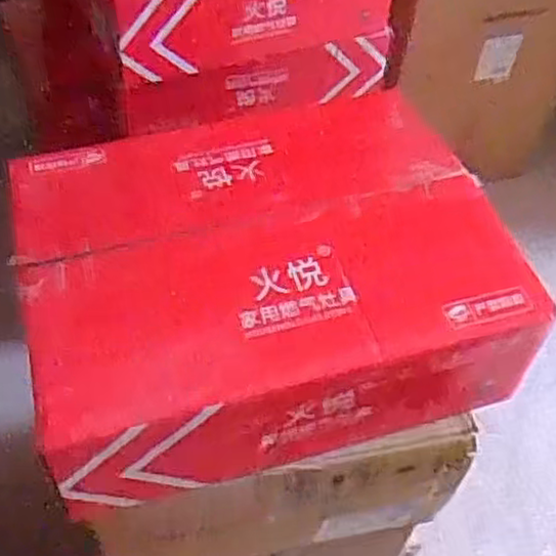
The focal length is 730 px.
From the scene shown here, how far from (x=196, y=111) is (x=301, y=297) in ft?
1.945

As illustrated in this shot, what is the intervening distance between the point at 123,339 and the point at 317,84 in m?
0.724

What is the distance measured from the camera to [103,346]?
0.547 m

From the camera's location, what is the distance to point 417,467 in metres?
0.694

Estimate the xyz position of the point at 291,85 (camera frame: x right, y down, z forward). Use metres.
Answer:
(0.021, -0.300, 1.131)

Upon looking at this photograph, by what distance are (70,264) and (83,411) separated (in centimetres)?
13.8

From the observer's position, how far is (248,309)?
580 mm

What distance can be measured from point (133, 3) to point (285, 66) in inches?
10.63

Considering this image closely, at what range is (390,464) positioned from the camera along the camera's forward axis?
26.81 inches

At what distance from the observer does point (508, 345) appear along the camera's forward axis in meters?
0.611

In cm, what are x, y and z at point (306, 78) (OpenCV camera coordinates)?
(4.4, -31.1, 113.0)

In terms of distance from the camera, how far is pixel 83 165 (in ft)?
2.241

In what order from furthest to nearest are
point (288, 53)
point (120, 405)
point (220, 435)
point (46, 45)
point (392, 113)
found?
point (288, 53)
point (46, 45)
point (392, 113)
point (220, 435)
point (120, 405)

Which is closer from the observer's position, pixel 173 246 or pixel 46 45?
pixel 173 246

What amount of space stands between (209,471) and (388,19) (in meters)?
0.825

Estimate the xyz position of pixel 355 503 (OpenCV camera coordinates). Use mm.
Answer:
(72, 211, 708)

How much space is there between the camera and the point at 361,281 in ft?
1.972

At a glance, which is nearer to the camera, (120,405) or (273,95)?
(120,405)

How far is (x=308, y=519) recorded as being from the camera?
28.35 inches

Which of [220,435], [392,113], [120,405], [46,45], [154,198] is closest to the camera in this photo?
[120,405]

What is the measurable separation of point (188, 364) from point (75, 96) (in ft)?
1.960

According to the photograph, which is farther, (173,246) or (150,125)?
(150,125)

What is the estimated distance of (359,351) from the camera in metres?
0.572
